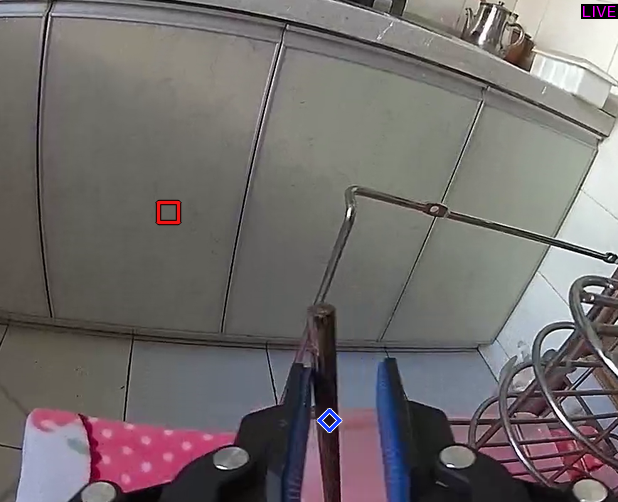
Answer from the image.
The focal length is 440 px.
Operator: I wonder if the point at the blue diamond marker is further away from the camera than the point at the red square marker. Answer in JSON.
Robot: {"result": false}
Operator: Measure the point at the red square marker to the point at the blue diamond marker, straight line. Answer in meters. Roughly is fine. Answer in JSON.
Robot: {"result_m": 0.71}
